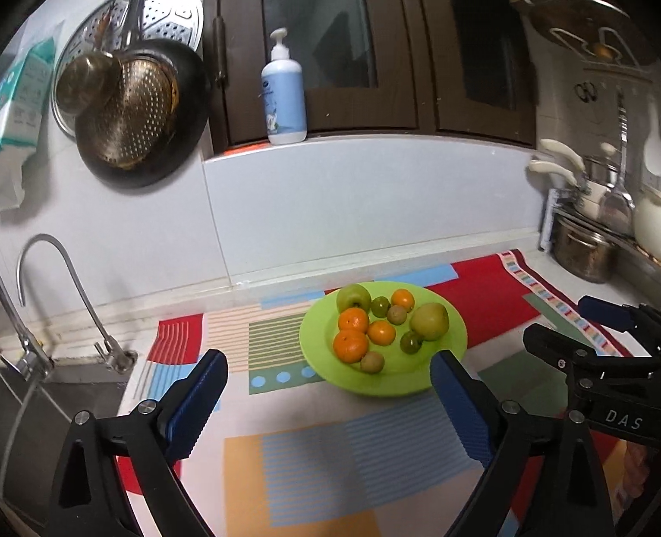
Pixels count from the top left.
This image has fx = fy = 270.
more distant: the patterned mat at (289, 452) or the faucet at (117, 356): the faucet
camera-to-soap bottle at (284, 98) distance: 31.2 cm
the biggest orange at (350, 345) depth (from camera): 28.9 cm
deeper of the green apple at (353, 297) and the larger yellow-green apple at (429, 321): the green apple
